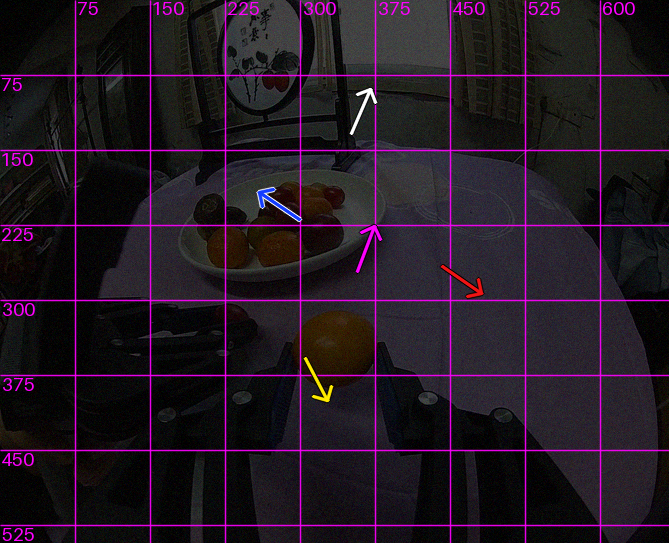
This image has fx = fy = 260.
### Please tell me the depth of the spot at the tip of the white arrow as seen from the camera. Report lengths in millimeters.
819 mm

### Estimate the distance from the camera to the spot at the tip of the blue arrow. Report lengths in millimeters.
374 mm

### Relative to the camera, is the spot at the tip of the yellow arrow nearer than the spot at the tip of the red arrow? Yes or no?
yes

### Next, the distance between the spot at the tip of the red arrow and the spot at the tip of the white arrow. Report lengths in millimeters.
1006 mm

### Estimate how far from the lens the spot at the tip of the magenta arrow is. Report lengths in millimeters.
241 mm

